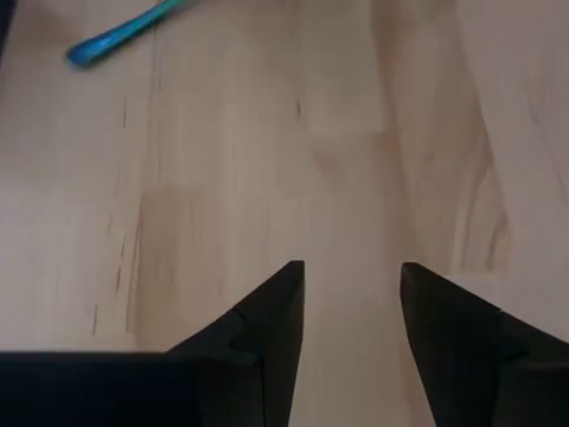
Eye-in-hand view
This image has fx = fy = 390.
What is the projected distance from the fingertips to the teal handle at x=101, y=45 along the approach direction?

Counting only the direction the gripper points, the teal handle at x=101, y=45 is ahead of the jaw tips by 15.0 cm.

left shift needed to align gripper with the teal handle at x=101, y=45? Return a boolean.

true

